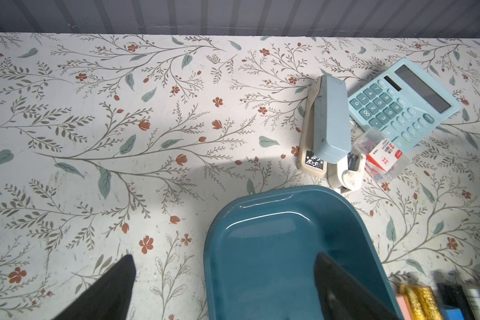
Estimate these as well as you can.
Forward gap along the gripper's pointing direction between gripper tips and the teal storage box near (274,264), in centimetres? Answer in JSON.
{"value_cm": 8.2}

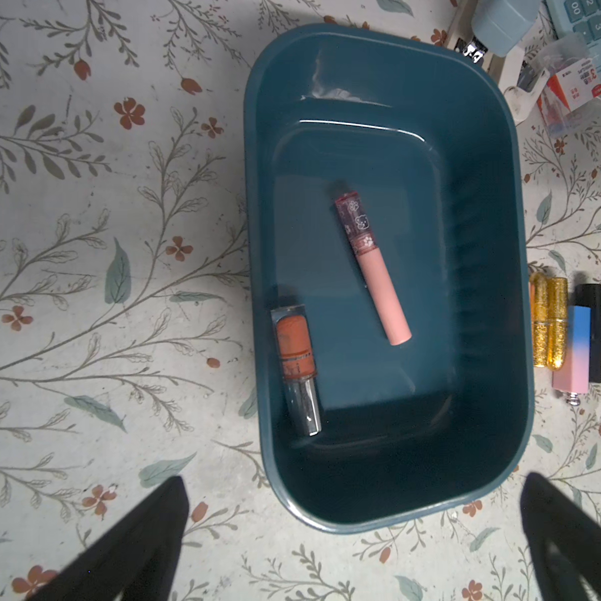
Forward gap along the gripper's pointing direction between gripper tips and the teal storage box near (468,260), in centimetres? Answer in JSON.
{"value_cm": 17.3}

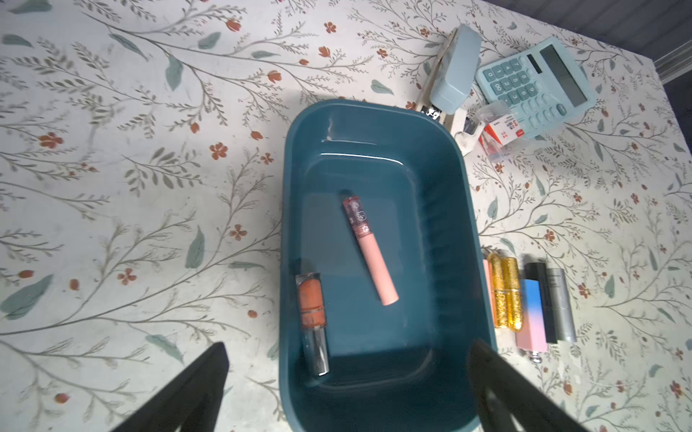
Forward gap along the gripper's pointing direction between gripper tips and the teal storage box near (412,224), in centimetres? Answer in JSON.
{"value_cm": 17.2}

